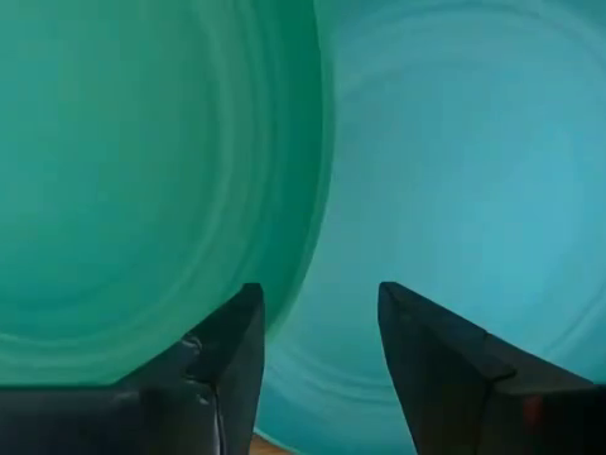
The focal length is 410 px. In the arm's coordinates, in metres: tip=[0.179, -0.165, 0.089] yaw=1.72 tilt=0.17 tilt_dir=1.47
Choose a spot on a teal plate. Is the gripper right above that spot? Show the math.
Teal plate: at (505, 201)
Where the gripper would land: (278, 210)
Error right in the picture ≈ 0.117 m
Error up in the picture ≈ -0.007 m (measured parallel to the ground, though from here the point appears above the landing spot)
Picture right, in the arm's axes = (cos(yaw), sin(yaw)) = (cos(1.72), sin(1.72)) = (-0.149, 0.989)
Picture up, in the arm's axes = (-sin(yaw), cos(yaw)) = (-0.989, -0.149)
Move = error right * picture right + error up * picture up = 0.117 * (-0.149, 0.989) + (-0.007) * (-0.989, -0.149) = (-0.011, 0.117) m
New position = tip + move = (0.179, -0.165) + (-0.011, 0.117) = (0.168, -0.048) m
Distance to move = sqrt((-0.011)^2 + 0.117^2) = 0.118 m
Lined up (within 0.02 m)? 0.118 >= 0.02, so no
